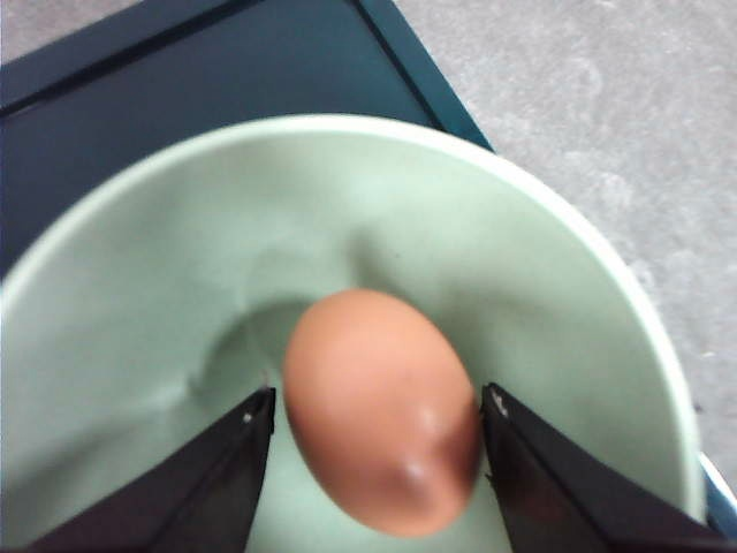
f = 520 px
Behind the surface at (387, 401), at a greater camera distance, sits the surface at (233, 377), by 3.8cm.
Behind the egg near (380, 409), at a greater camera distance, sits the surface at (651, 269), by 6.8cm.
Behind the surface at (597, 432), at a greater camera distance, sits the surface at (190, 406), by 2.0cm.
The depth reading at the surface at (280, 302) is 14.4cm.
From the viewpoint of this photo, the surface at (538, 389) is 13.0cm away.
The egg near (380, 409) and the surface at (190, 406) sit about 6.0cm from each other.
